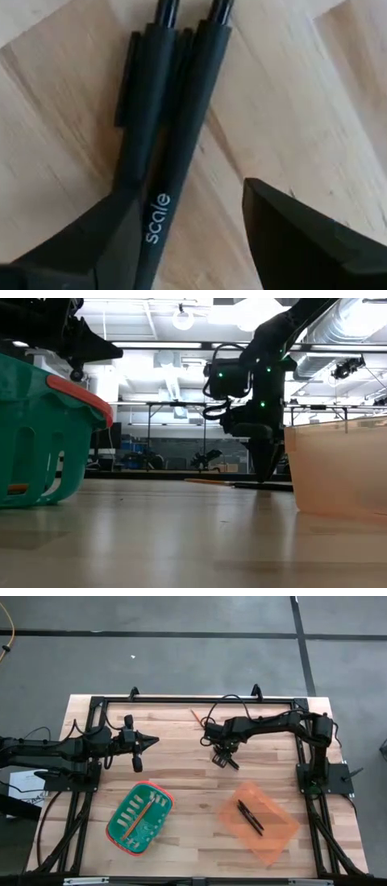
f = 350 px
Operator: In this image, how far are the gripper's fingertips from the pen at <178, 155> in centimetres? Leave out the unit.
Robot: 1.3
